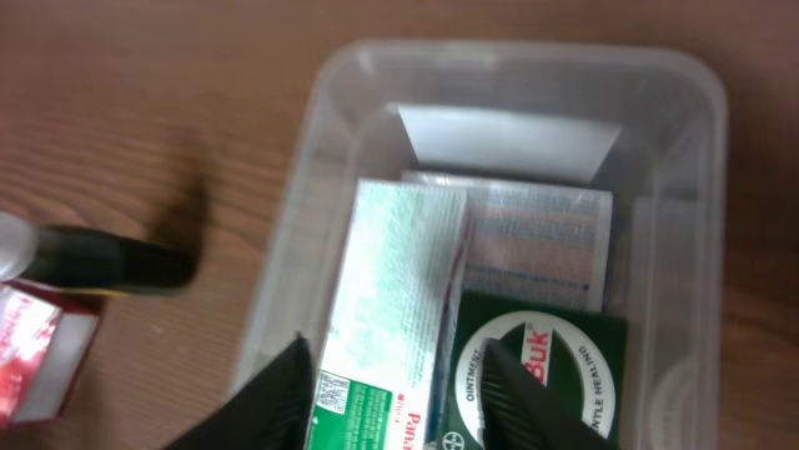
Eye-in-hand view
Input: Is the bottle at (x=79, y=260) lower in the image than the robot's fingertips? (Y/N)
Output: N.
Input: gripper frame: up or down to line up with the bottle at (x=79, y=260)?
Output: Down.
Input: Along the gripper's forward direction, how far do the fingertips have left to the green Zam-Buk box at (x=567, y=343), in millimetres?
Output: 47 mm.
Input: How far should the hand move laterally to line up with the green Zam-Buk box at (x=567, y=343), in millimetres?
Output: 64 mm right.
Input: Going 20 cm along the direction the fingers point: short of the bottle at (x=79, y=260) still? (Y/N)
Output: N.
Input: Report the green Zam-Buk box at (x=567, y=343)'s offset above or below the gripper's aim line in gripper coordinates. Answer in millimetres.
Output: 32 mm down.
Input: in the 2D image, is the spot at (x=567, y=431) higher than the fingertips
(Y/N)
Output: N.
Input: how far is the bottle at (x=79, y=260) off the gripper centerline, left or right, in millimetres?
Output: 155 mm left.
